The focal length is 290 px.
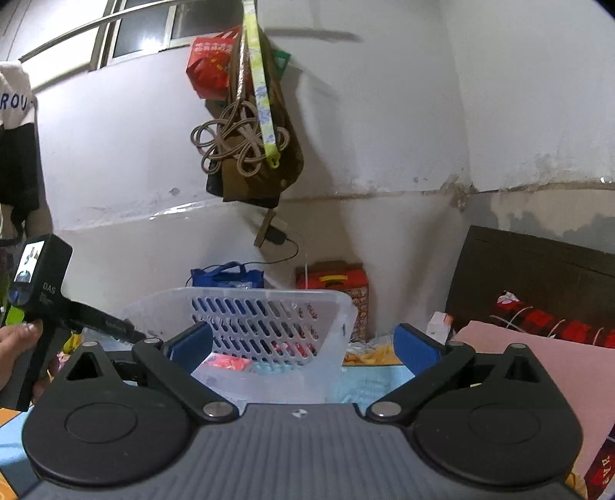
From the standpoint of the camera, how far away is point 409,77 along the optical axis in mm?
954

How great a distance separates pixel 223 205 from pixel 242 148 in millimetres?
292

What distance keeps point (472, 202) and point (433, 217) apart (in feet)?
0.684

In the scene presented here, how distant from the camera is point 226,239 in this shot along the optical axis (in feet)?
3.207

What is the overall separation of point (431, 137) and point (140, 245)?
1.206 meters

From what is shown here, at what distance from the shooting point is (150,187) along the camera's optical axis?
0.907 metres

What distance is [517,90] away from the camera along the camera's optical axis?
2.200ft

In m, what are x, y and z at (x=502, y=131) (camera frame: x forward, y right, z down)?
(0.811, 0.746, -0.484)

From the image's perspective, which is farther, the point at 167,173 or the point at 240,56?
the point at 167,173

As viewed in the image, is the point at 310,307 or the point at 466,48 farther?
the point at 466,48

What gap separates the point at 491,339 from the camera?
0.637m

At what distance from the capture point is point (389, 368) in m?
0.364

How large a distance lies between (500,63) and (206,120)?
1143mm

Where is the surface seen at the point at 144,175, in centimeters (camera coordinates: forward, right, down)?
(89.5, -58.1, -30.6)

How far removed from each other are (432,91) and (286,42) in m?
0.633

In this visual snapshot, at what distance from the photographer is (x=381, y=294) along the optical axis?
3.597 feet

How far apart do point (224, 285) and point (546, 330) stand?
0.946 metres

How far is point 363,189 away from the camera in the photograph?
3.336ft

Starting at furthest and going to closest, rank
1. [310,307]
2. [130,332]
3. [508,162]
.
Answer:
1. [508,162]
2. [310,307]
3. [130,332]

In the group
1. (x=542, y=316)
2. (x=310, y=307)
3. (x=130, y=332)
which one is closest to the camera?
(x=130, y=332)

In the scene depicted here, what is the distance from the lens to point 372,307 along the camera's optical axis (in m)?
1.102

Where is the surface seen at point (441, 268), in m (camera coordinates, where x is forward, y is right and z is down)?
(1.110, 0.578, 0.036)

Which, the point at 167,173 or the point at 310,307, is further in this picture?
the point at 167,173
